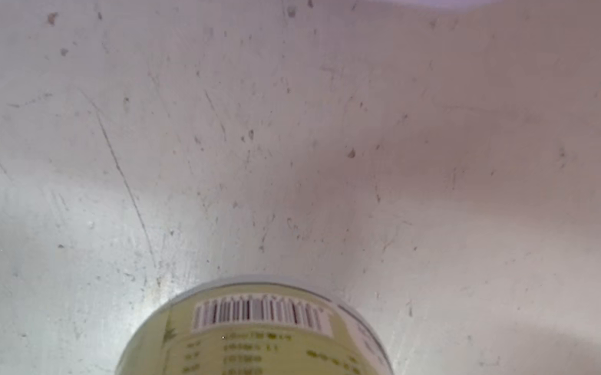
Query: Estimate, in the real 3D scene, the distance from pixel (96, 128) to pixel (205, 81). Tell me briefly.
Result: My estimate is 40 mm.
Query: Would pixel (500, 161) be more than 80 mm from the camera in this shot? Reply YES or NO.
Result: YES
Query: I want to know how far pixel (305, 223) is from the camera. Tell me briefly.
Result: About 182 mm.
